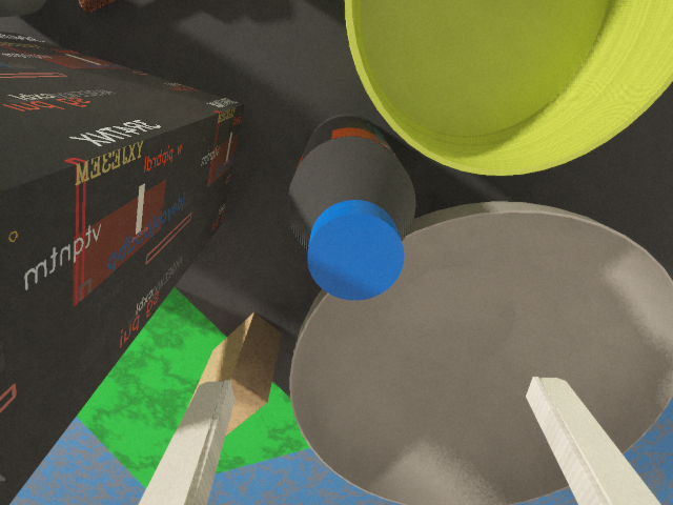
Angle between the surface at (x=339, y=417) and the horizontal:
53 deg
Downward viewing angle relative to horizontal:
65 deg
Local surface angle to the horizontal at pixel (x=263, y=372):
90 deg
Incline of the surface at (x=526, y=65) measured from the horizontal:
0 deg
